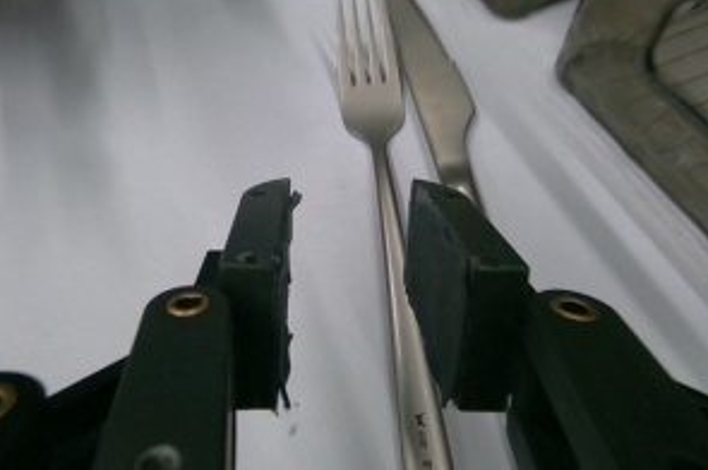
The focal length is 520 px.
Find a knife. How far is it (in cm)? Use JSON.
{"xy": [440, 92], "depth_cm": 19.7}
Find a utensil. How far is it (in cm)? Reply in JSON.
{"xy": [370, 87], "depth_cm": 20.5}
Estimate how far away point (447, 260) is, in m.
0.08
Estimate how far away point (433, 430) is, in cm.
13.6
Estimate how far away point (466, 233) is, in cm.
7.8
